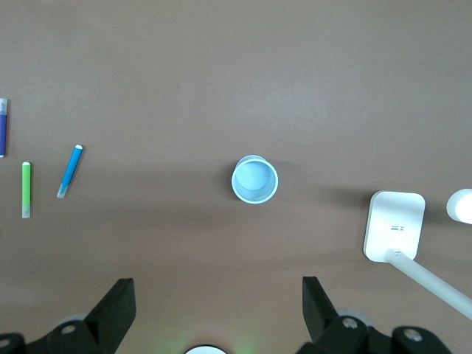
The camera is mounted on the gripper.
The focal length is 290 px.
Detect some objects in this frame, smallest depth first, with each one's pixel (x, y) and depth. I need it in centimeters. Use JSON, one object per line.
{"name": "purple marker", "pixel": [3, 125], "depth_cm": 63.3}
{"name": "green marker", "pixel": [26, 166], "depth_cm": 64.5}
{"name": "white desk lamp", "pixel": [394, 220], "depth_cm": 64.7}
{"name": "light blue cup", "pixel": [254, 181], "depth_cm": 64.8}
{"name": "blue marker", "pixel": [68, 175], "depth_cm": 64.8}

